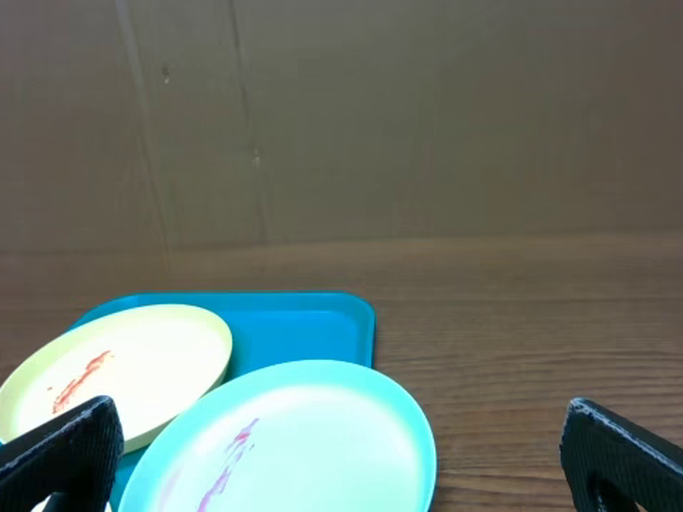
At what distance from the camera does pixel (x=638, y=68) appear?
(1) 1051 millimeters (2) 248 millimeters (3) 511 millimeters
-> (3)
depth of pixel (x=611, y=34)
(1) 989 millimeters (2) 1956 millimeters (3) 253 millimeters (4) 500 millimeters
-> (4)
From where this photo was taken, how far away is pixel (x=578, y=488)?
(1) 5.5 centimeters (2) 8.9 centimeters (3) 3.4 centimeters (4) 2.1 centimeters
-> (2)
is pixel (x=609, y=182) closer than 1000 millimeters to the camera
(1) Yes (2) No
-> (1)
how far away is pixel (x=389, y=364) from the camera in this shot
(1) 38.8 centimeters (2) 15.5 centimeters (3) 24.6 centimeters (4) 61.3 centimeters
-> (1)
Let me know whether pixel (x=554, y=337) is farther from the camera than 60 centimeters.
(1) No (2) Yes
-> (1)
